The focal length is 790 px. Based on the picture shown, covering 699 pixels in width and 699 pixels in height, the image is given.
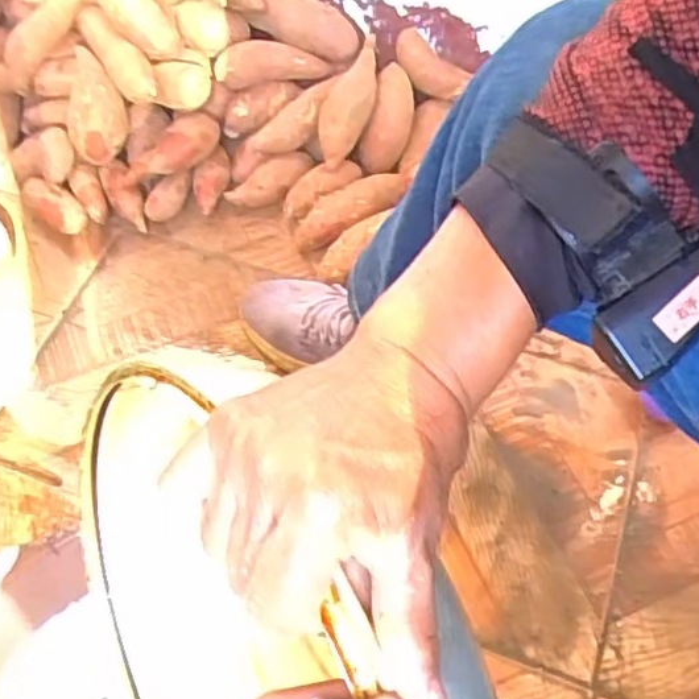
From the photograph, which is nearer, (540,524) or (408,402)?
(408,402)

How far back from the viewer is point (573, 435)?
771 mm

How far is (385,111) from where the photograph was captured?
2.892 ft

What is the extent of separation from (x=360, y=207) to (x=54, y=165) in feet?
1.148

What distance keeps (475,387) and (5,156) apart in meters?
0.792

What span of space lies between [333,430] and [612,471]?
21.95 inches

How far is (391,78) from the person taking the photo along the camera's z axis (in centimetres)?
89.3

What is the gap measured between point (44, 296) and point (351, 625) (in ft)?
2.223

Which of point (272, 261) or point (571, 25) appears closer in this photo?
point (571, 25)

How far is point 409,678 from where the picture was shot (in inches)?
10.44

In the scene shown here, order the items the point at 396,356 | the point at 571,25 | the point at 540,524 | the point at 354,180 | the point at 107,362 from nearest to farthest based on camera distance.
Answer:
the point at 396,356, the point at 571,25, the point at 540,524, the point at 107,362, the point at 354,180

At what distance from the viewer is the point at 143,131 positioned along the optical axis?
36.47 inches

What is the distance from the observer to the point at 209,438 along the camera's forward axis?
0.295 m

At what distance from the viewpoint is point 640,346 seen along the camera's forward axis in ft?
0.957

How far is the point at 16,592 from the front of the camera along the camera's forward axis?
0.555m

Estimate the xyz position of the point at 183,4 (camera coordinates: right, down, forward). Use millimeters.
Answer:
(-183, -382, 870)

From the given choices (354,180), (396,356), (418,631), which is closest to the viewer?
(418,631)

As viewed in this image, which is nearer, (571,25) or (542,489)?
(571,25)

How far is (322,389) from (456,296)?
2.45 inches

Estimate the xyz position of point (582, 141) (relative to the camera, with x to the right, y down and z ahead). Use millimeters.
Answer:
(85, -76, 287)

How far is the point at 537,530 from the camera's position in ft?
2.347

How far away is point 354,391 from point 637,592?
1.682 feet

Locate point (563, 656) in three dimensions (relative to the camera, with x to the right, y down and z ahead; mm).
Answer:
(179, 256, 658)
